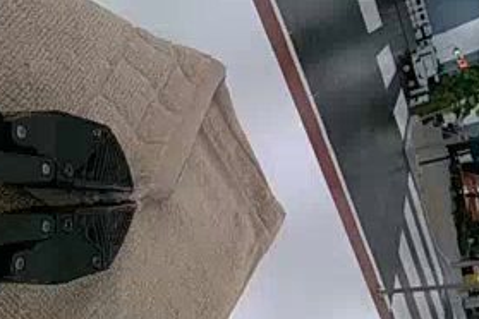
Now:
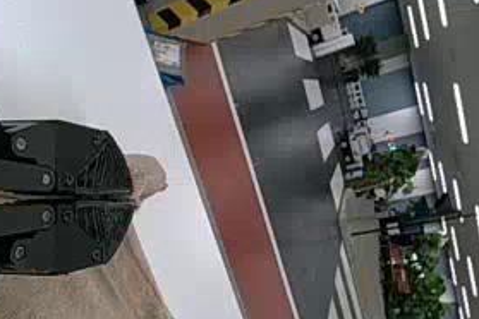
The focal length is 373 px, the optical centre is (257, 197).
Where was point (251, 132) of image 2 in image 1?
[307, 66]
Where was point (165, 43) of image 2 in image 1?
out of view
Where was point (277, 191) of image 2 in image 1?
[339, 123]
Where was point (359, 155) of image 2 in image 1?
[424, 78]
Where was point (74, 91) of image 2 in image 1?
out of view
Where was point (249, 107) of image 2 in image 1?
[304, 38]
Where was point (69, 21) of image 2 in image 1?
out of view
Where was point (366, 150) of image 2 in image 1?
[432, 71]
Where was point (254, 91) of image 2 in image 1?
[309, 19]
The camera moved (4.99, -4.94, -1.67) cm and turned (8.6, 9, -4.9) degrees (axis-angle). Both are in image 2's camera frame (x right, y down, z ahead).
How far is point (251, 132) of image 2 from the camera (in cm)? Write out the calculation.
Match in image 1: (307, 66)
Lens distortion: small
With the camera's turn undone = (307, 66) rotated by (-8.6, -9, 4.9) degrees = (255, 129)
Shift in x = 255 - 251 = 4 px, too small to triangulate
Depth ≈ 335.9 cm
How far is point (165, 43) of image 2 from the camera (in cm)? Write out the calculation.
Match in image 1: out of view, so can't triangulate
Depth ≈ 191.7 cm
